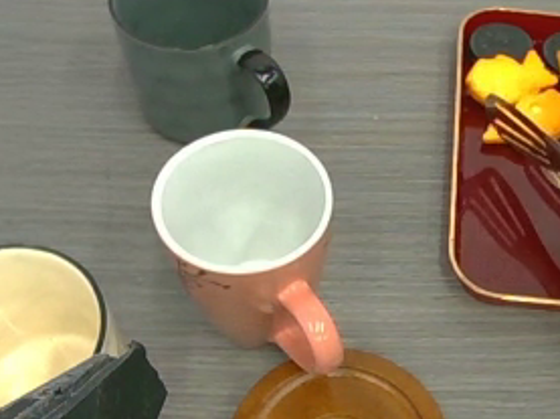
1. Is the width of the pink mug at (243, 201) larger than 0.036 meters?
yep
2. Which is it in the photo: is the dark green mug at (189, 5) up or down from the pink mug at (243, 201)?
up
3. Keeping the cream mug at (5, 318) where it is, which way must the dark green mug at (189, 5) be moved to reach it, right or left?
left
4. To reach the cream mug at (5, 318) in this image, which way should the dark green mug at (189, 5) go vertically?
down
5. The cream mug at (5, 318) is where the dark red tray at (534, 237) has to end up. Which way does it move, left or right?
left
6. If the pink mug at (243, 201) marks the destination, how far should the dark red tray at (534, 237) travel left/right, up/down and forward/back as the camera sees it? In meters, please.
left 0.163 meters, up 0.015 meters and back 0.072 meters
